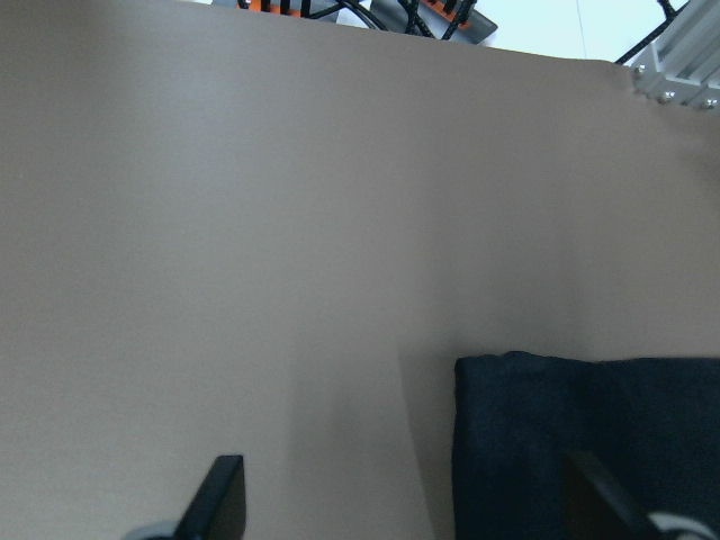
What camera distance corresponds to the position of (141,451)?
22.8 cm

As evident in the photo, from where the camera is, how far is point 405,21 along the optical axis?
39.8 cm

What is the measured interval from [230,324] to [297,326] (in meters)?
0.033

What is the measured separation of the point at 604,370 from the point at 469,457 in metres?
0.090

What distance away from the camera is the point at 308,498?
23.0 centimetres

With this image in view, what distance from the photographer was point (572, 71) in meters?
0.352

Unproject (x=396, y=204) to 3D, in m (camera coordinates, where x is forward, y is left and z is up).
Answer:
(0.298, -0.021, 0.039)

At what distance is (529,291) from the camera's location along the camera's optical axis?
29.1cm

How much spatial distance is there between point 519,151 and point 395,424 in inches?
7.26

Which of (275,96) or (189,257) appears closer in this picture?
(189,257)

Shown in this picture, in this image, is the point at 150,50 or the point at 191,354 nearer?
the point at 191,354

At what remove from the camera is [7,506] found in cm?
21.1

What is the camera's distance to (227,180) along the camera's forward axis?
0.285m

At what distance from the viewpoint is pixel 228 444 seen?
234mm

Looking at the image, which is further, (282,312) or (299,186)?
(299,186)

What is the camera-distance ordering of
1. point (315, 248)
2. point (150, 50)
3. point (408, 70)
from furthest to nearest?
point (408, 70) > point (150, 50) > point (315, 248)

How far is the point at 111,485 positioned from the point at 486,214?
23.3 centimetres

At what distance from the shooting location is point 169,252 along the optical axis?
265 millimetres

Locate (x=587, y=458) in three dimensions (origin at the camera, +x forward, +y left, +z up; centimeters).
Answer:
(12.5, -5.4, -4.4)

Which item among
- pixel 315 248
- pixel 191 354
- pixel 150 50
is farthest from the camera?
pixel 150 50

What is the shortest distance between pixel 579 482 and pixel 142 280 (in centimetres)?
21.4

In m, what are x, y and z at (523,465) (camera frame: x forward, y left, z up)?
(0.251, -0.078, -0.092)

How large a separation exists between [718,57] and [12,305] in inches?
16.47
